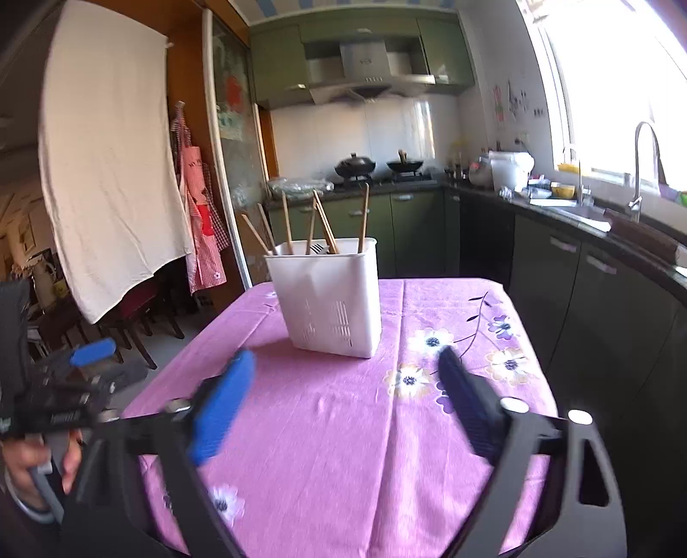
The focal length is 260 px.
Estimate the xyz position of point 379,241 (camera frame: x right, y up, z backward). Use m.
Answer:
(0.278, 0.303, -1.914)

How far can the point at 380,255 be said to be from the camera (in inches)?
77.34

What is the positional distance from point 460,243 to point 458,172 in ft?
2.267

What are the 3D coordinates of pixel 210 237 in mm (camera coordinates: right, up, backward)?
(-688, 241, -1254)

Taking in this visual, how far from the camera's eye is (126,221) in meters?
0.826

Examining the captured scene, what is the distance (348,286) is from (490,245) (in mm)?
1177

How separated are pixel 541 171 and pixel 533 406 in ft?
5.433

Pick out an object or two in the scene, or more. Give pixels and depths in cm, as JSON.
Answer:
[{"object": "holder", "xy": [333, 296], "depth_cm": 33.3}]

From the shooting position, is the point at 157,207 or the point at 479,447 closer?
the point at 479,447

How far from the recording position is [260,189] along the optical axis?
179.2 cm

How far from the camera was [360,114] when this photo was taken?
1.982 metres

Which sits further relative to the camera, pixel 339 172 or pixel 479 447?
pixel 339 172

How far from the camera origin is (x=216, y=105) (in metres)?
1.096

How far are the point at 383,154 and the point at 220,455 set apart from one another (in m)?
2.366

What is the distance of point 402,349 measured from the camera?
14.74 inches

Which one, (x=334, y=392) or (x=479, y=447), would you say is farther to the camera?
(x=334, y=392)

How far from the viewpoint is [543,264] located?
2.531ft

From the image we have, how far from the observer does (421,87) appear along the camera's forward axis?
1608 millimetres
